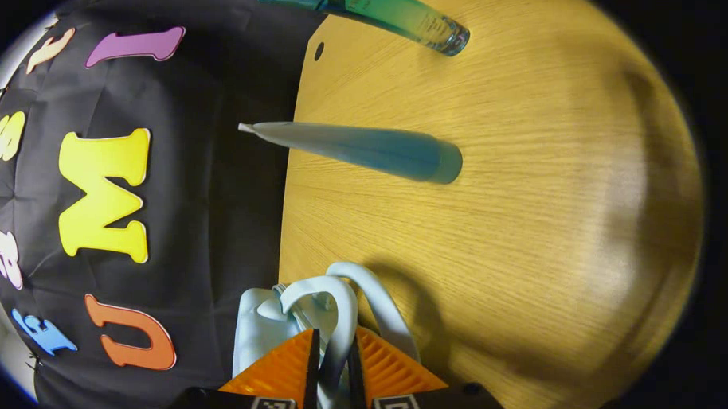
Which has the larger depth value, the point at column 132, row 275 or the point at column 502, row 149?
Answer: The point at column 132, row 275 is farther.
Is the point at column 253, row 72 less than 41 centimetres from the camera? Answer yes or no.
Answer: No
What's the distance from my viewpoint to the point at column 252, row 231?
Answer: The camera is 55.7 centimetres from the point at column 252, row 231.
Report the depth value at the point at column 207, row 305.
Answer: Approximately 50.6 centimetres.
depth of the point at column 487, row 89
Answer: The point at column 487, row 89 sits about 14.5 centimetres away.
